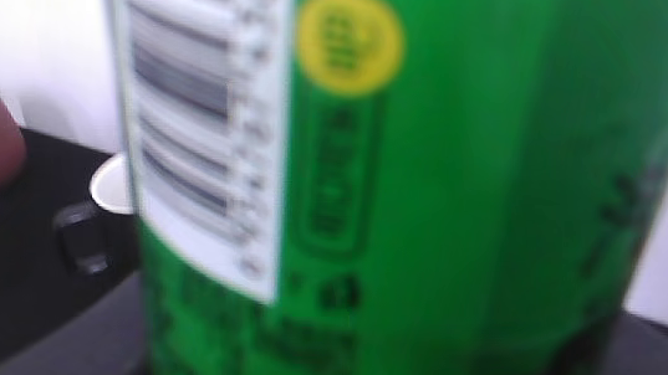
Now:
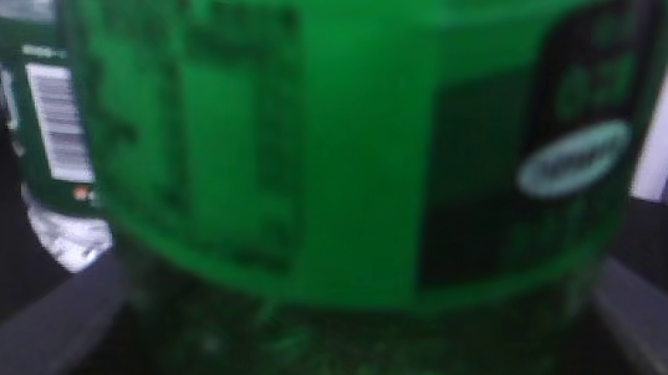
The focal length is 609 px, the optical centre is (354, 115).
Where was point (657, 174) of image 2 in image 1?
out of view
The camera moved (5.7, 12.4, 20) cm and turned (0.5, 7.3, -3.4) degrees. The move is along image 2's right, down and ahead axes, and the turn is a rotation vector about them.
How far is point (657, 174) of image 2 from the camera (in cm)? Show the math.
Match in image 1: out of view, so can't triangulate
Estimated depth ≈ 21.0 cm
